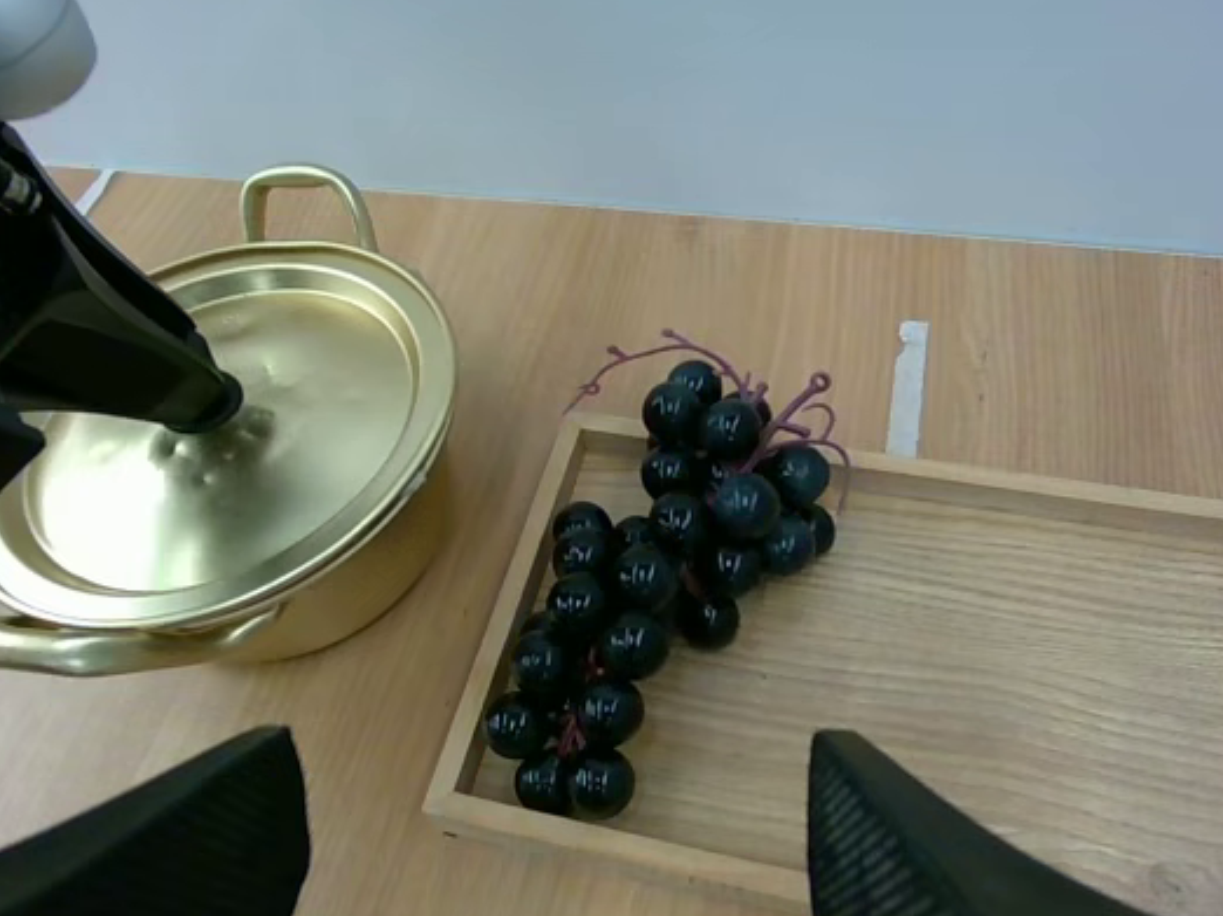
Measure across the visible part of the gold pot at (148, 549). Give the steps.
Physical size ≈ 17.1 cm
Edge pixels: (40, 672), (426, 286)
Size in pixels = √((426 - 40)² + (672 - 286)²) = 546 px
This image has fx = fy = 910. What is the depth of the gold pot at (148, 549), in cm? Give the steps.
Distance from the camera = focal length · physical size / size in pixels = 910 · 17.1 / 546 = 28.5 cm
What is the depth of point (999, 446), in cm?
35.7
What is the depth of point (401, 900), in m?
0.286
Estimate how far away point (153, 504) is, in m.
0.288
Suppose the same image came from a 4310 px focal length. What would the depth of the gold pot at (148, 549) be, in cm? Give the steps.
Distance from the camera = focal length · physical size / size in pixels = 4310 · 17.1 / 546 = 135.0 cm
